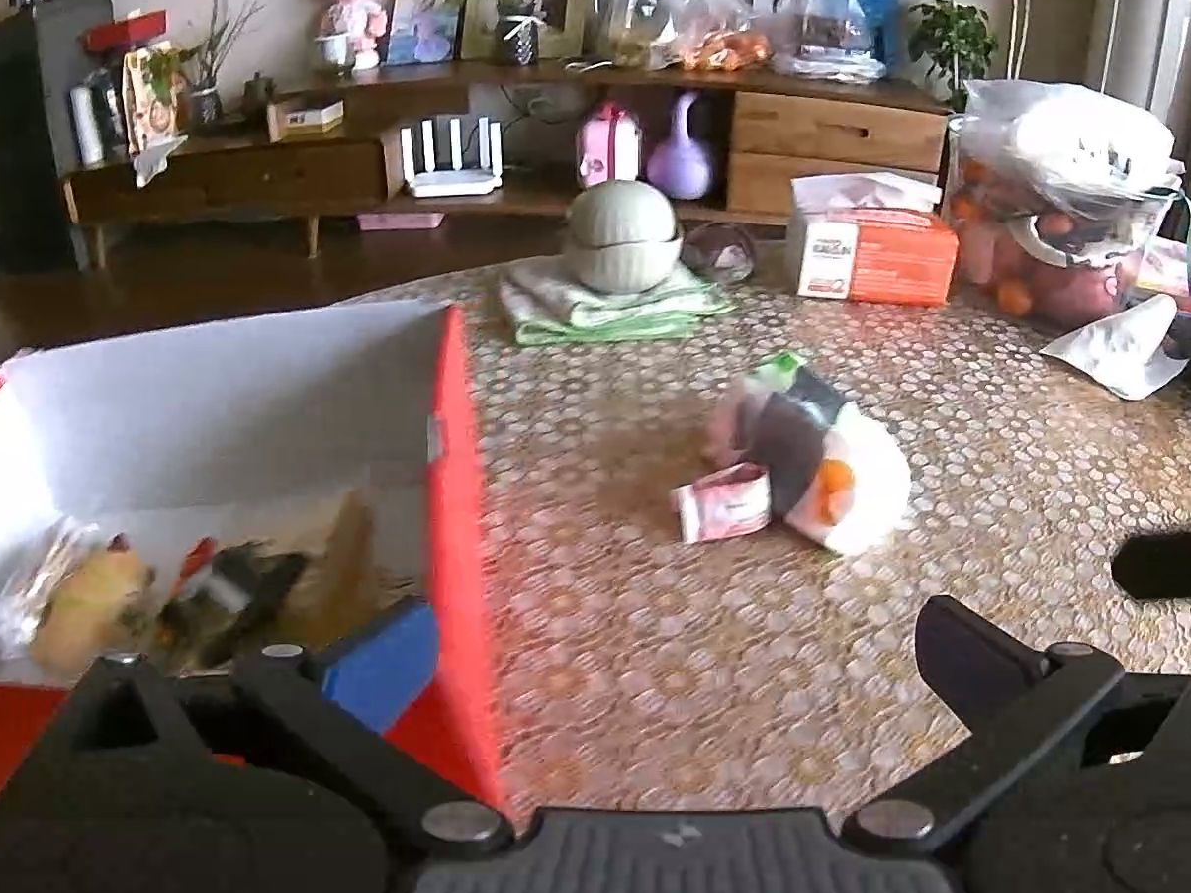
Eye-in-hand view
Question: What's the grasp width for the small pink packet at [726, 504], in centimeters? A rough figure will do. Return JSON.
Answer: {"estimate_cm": 5}

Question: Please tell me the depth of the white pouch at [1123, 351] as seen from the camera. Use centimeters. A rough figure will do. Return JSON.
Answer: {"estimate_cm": 51}

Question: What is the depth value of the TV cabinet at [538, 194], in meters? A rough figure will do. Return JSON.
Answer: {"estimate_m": 1.72}

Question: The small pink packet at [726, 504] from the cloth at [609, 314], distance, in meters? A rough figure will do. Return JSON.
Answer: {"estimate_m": 0.22}

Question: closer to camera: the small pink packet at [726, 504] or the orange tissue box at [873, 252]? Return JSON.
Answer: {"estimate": "small pink packet"}

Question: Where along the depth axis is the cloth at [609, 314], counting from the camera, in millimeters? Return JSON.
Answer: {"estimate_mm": 519}

